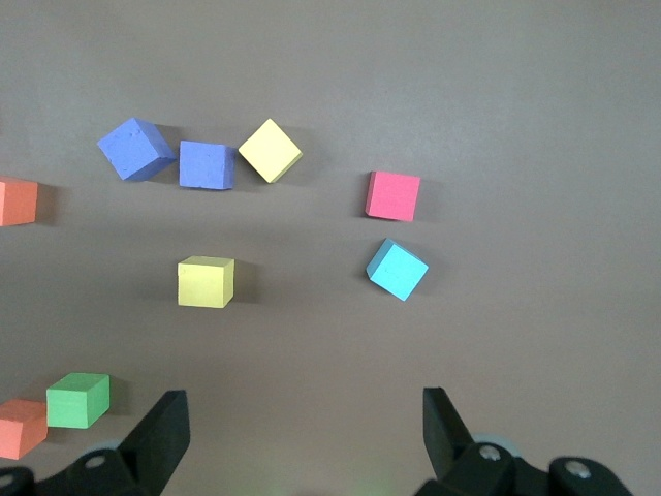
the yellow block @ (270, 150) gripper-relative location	Left: 6.7 centimetres, up: 14.6 centimetres and forward: 37.0 centimetres
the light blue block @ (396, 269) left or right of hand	Right
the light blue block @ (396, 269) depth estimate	54.2 centimetres
